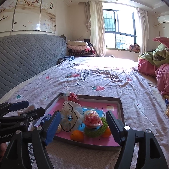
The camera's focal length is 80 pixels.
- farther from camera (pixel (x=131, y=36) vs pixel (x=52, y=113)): Pixel (x=131, y=36)
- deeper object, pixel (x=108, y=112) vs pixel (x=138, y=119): Pixel (x=138, y=119)
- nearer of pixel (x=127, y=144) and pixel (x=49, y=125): Pixel (x=127, y=144)
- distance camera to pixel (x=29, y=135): 0.057 m
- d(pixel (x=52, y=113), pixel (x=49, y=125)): 0.264 m
